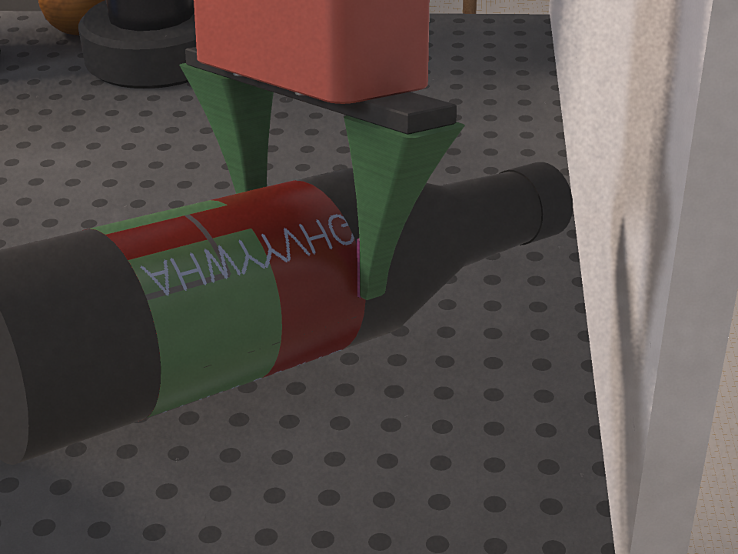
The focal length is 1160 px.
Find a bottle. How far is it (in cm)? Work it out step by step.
Location: (228, 295)
Edge pixels: (239, 193), (299, 364)
Span in pixels = √((299 − 239)² + (364 − 193)²) = 181 px
Real span ≈ 5.8 cm
Depth = focal length × real span ÷ span in pixels = 1160 × 5.8 ÷ 181 = 37.2 cm
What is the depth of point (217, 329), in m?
0.341
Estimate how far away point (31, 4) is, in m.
1.807
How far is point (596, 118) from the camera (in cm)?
56.0
